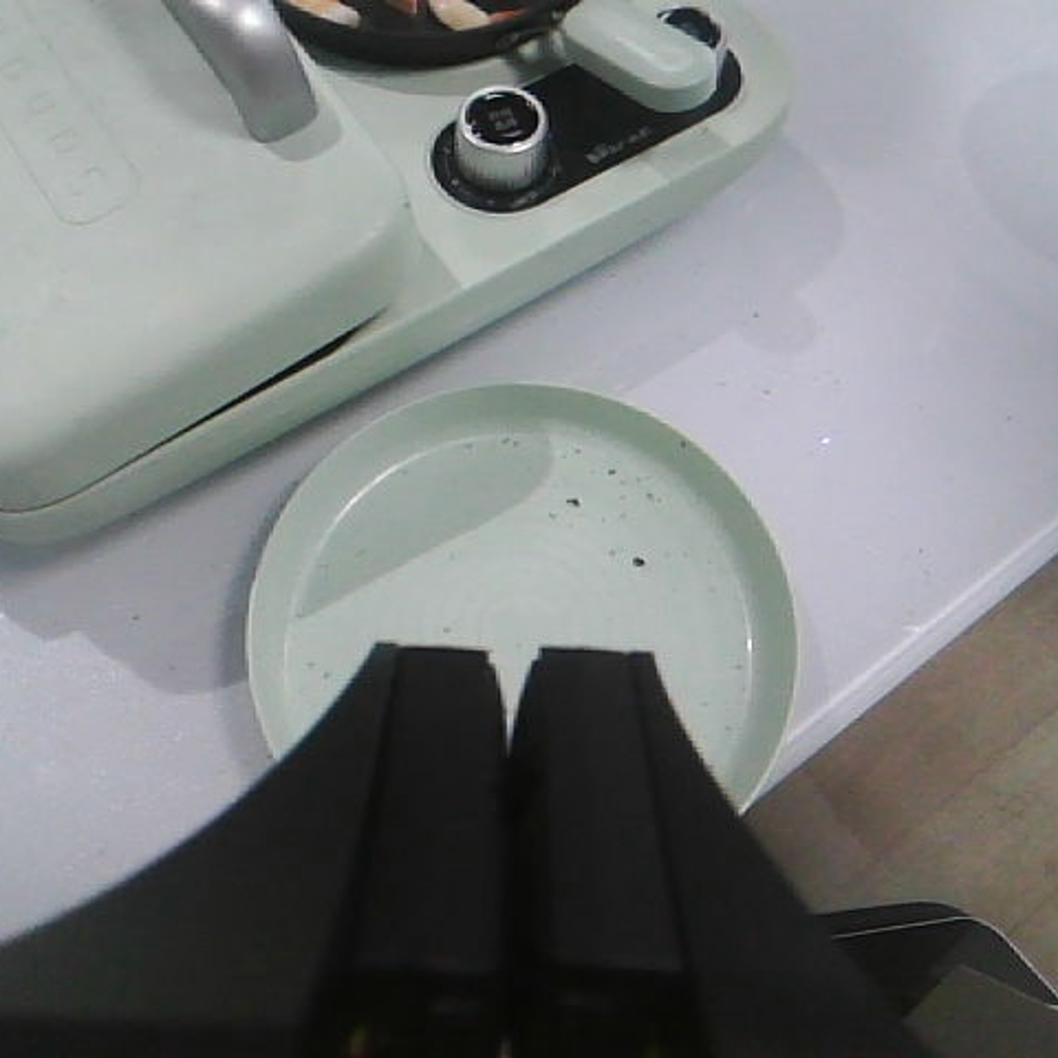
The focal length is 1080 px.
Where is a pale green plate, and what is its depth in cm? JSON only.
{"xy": [501, 519], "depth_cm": 39.6}
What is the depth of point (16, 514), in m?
0.33
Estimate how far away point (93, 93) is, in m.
0.35
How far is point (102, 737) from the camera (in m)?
0.36
